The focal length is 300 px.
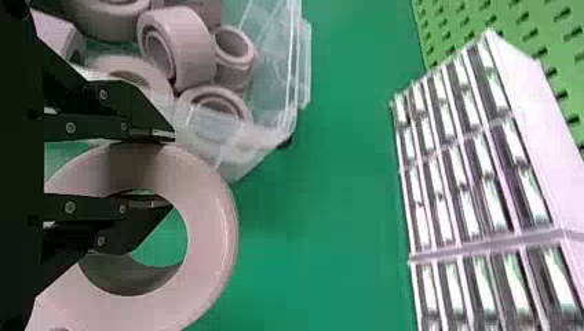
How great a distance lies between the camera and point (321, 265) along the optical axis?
0.419 metres

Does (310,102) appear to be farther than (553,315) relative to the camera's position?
Yes

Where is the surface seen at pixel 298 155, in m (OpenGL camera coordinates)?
(0.008, 0.021, -0.475)

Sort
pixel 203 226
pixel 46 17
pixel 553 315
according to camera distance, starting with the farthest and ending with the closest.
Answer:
pixel 553 315
pixel 46 17
pixel 203 226

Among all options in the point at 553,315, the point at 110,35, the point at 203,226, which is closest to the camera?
the point at 203,226

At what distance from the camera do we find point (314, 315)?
0.386 metres

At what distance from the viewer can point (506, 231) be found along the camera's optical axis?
14.64 inches

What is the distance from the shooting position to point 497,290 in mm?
363

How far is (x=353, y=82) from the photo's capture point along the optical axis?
617 millimetres

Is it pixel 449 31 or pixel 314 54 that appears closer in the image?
pixel 314 54

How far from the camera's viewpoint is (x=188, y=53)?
0.338 meters

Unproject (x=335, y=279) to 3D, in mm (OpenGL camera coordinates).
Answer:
(59, -157, -420)

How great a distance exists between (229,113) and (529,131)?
40.0 centimetres

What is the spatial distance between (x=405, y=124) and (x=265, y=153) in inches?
14.06

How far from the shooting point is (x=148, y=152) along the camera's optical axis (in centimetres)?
14.8

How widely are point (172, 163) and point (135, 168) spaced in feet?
0.060

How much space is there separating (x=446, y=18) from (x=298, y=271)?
2.438ft

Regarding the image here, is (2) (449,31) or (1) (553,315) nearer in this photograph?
(1) (553,315)

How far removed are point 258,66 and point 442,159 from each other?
0.334m

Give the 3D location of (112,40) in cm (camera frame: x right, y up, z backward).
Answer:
(-23.5, 16.6, -38.2)

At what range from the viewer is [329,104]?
0.558 metres

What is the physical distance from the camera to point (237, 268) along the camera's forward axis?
0.363 m

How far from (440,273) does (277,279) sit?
244mm
